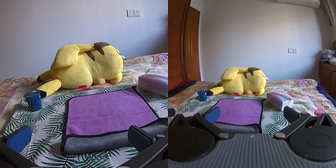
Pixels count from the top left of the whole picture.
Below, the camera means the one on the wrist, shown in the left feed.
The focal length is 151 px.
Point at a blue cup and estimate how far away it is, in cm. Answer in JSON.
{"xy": [33, 101], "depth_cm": 53.7}
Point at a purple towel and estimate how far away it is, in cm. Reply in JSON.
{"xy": [109, 111], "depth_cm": 47.6}
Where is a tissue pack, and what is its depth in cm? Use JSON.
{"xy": [157, 85], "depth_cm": 52.1}
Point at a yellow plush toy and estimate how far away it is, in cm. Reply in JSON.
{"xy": [89, 69], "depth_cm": 73.9}
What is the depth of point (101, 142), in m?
0.341
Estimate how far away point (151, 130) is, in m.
0.337
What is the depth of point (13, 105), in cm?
64.7
